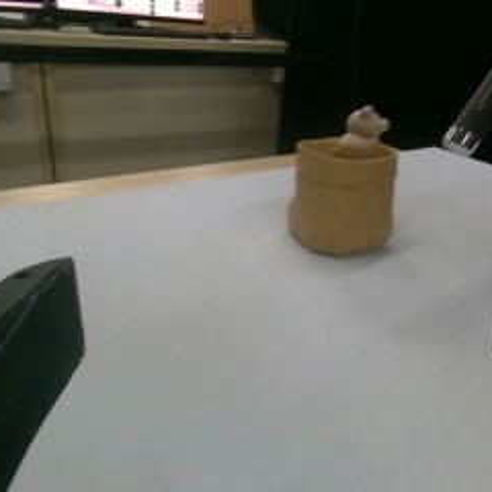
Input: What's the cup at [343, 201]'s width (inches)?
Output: Roughly 2.9 inches.
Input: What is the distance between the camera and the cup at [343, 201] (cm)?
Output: Roughly 32.2 centimeters.
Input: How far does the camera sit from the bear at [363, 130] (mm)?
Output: Roughly 348 millimeters.
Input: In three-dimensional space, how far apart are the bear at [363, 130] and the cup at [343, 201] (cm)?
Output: Roughly 6.8 centimeters.
